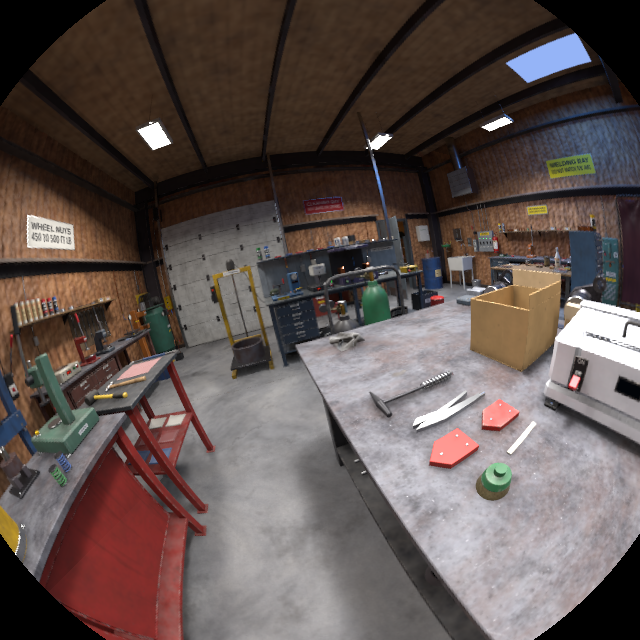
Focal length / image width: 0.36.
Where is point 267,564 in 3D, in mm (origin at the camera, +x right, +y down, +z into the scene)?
(-260, 1213, 665)

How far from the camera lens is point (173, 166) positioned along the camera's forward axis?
11.821ft

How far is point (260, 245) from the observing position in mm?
4906

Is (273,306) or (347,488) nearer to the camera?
(347,488)

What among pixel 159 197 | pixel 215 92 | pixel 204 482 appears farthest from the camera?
pixel 159 197

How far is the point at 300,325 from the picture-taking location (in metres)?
2.979

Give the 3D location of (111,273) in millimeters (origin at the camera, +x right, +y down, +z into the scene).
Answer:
(-3815, -851, 2967)

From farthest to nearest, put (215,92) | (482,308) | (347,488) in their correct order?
(215,92)
(347,488)
(482,308)

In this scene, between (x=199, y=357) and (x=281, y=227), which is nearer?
(x=199, y=357)

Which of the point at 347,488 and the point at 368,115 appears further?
the point at 368,115

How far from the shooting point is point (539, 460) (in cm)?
24.9

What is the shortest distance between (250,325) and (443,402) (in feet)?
16.570

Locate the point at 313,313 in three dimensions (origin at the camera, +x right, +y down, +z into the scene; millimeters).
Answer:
(-84, -84, 2994)

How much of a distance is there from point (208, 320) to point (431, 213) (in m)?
6.858

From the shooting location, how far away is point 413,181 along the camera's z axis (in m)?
5.790

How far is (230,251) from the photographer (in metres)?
4.752

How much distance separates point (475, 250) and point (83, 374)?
773.0 cm

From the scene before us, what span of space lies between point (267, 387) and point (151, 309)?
318.5cm

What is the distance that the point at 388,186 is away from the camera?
5.617 meters

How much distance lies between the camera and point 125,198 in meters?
3.407

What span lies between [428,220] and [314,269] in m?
5.128

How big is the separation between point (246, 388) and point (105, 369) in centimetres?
175.8

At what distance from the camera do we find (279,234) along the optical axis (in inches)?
195.42
